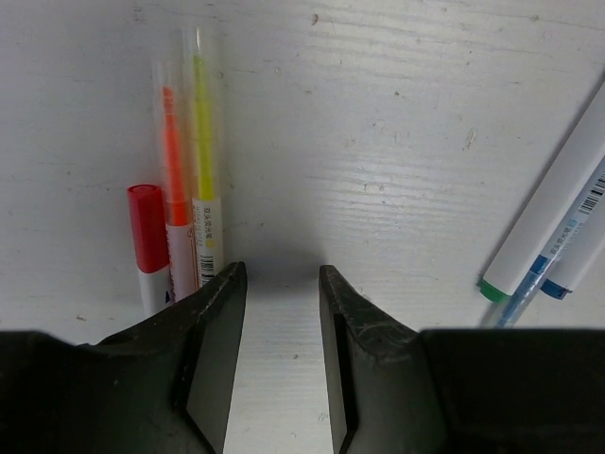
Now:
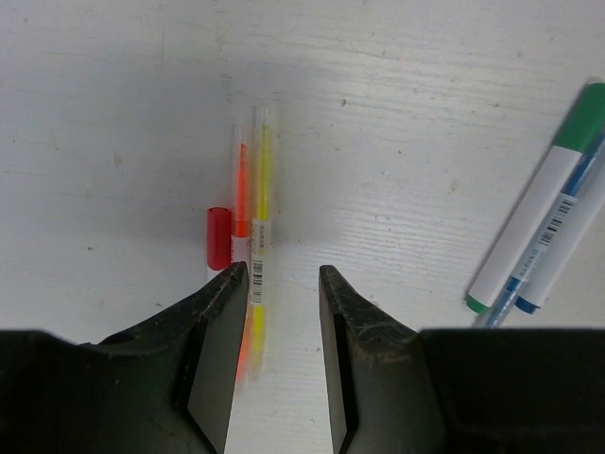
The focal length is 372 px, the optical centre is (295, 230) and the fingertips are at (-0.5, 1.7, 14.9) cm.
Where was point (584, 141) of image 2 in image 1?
out of view
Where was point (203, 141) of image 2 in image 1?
[107, 87]
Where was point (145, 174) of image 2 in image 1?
[26, 141]
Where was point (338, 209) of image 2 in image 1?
[314, 178]
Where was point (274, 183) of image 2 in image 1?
[219, 147]
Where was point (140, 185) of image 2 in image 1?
[22, 158]
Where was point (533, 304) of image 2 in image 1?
[564, 287]
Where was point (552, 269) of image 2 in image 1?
[592, 243]
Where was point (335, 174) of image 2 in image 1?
[306, 129]
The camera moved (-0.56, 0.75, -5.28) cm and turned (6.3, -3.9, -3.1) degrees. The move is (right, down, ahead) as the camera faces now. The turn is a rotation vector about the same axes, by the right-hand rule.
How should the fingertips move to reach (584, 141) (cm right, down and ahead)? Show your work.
Match in image 1: out of view, so can't triangulate
Depth by eye ≈ 17.0 cm
Right of the camera ≈ 13.4 cm
Down from the camera ≈ -4.1 cm
From the fingertips = (right, down, depth) − fingertips = (13.4, -4.1, 17.0) − (-0.5, 1.7, 14.9) = (13.9, -5.8, 2.1) cm
Is that point where the fingertips would close? no
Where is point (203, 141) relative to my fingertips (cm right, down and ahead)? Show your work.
Match in image 1: (107, 87)
Lens distortion: small
Without the rotation = (107, 87) rotated by (-6.3, 3.9, 3.1) degrees = (150, 127)
Disparity in x = 150 − 203 = -53 px
Pixels from centre = 150 − 295 = -145 px
Depth = (focal length × move right − pixels from centre × move ahead) ÷ disparity = (372 × (-0.56) − (-145) × (-5.28)) ÷ (-53) = (-208.32 − 765.6) ÷ (-53) = -973.92 ÷ (-53) = 18.4 cm
Right of the camera = (x − centre x) × depth ÷ focal length = (203 − 295) × 18.4 ÷ 372 = -4.6 cm
Down from the camera = (y − centre y) × depth ÷ focal length = (141 − 230) × 18.4 ÷ 372 = -4.4 cm
From the fingertips = (right, down, depth) − fingertips = (-4.6, -4.4, 18.4) − (-0.5, 1.7, 14.9) = (-4.1, -6.1, 3.5) cm
Is that point where the fingertips would close? no
